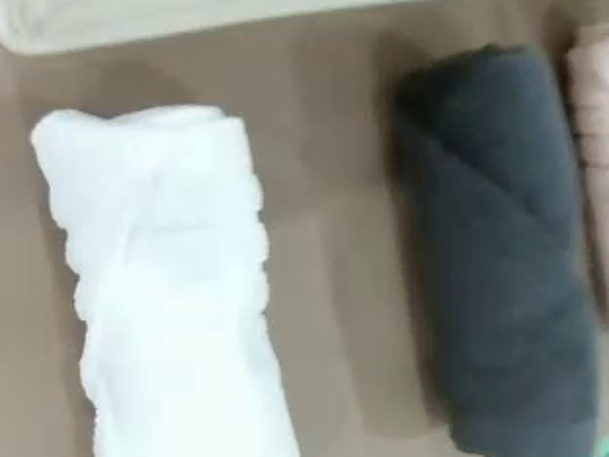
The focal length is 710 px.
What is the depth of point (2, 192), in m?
0.292
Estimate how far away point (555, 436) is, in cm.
33.5
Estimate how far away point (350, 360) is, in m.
0.368
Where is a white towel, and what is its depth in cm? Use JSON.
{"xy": [178, 379], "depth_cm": 25.3}
